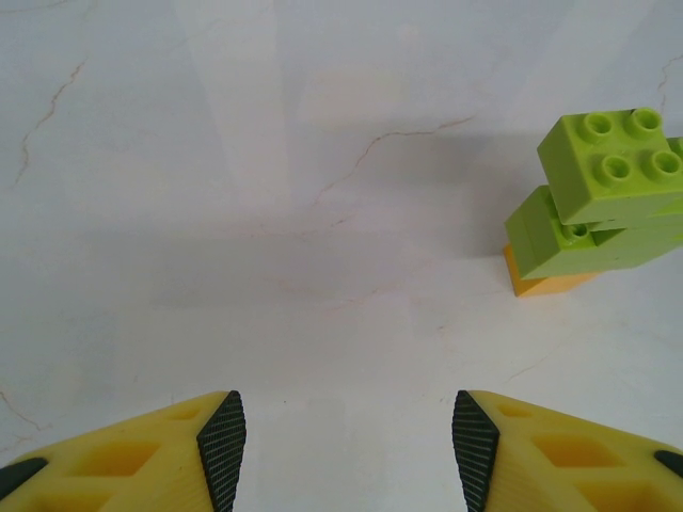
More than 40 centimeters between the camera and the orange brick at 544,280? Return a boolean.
False

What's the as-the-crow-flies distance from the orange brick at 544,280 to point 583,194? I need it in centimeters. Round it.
9 centimeters

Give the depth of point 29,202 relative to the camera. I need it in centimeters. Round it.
24 centimeters

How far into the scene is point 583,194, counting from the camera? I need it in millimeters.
129 millimeters

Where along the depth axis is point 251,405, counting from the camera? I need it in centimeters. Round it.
21 centimeters

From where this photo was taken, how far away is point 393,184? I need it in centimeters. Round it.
26 centimeters

